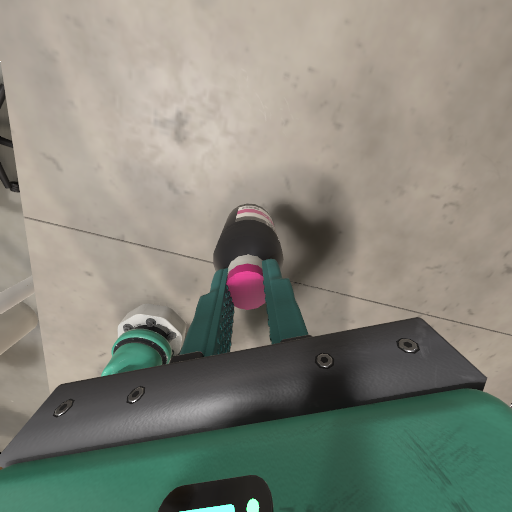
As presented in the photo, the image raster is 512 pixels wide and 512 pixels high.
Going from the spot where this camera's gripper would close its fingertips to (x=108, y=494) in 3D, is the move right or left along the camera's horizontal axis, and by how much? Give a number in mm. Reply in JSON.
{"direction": "left", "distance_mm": 21}

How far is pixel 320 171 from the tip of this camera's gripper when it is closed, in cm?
39.2

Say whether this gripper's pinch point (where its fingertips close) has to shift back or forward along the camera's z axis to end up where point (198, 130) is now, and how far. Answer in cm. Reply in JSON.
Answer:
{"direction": "forward", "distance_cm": 27.2}

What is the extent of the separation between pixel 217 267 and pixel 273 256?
4.4 cm

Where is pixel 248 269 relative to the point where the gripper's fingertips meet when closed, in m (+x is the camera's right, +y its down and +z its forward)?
(0.001, -0.006, -0.023)

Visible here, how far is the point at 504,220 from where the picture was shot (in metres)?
0.516

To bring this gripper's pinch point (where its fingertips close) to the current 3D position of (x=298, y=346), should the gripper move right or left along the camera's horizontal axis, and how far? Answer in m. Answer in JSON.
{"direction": "right", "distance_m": 0.017}

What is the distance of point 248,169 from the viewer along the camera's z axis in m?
0.456

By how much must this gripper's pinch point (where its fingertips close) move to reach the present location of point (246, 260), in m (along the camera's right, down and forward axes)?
(-0.001, -0.011, -0.013)

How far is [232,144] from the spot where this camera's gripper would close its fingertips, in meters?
0.373

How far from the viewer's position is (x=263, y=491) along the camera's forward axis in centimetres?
3.5

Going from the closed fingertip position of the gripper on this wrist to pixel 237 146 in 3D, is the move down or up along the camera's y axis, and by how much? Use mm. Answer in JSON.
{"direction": "up", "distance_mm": 235}

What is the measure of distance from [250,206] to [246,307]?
0.413ft

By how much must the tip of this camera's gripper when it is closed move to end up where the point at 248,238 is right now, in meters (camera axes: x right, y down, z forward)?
(0.000, -0.027, 0.003)

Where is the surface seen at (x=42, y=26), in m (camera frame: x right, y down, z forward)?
(-0.352, -0.378, 0.357)

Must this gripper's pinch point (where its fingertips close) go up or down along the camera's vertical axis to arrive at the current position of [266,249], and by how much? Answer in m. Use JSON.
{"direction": "up", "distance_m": 0.019}

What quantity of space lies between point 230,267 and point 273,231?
0.195 feet

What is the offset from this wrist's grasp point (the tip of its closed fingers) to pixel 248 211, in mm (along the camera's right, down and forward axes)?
(-2, -57, 55)

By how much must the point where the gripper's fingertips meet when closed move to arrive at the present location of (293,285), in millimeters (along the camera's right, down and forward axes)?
(105, 64, 425)

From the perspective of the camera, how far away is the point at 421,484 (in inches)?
1.27
